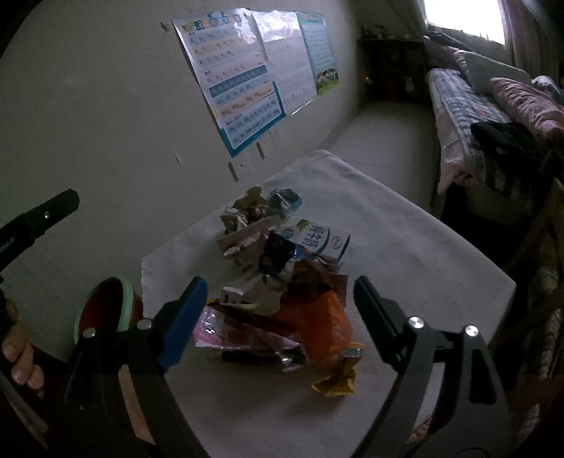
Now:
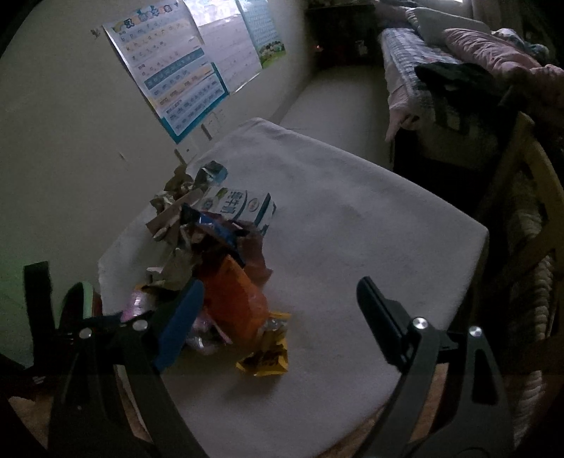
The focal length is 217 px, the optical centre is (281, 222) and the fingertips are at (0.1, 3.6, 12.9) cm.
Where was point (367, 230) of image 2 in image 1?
[428, 277]
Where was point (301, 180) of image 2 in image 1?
[375, 224]
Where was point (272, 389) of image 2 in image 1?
[337, 407]
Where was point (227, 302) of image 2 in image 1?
[313, 329]
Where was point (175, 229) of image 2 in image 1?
[250, 251]
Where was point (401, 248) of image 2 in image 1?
[453, 296]
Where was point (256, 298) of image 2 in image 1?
[338, 328]
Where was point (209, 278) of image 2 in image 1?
[299, 307]
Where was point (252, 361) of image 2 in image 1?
[326, 384]
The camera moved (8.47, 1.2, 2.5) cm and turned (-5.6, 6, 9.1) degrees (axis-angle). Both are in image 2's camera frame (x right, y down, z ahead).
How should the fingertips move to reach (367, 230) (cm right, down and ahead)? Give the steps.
Same point in image 1: (428, 277)
Lens distortion: too large to triangulate
Depth by eye ≈ 24.8 cm
Right of the camera ≈ 10.4 cm
Down from the camera ≈ 1.0 cm
From the fingertips = (right, down, depth) − fingertips = (10.4, 1.0, 24.8) − (0.1, 3.6, 12.9) = (10.3, -2.6, 11.9) cm
Is that point where the fingertips would close? no
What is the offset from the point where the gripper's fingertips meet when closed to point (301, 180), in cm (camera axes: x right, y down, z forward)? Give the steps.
Same point in image 1: (375, 224)
Lens distortion: too large to triangulate
Depth by eye ≈ 32.7 cm
Right of the camera = (x − centre x) × depth ÷ focal length = (301 − 281) × 32.7 ÷ 217 = 3.0 cm
Down from the camera = (y − centre y) × depth ÷ focal length = (180 − 222) × 32.7 ÷ 217 = -6.3 cm
From the fingertips = (right, down, depth) − fingertips = (3.0, -6.3, 32.7) − (0.1, 3.6, 12.9) = (2.9, -9.9, 19.8) cm
Is that point where the fingertips would close? no
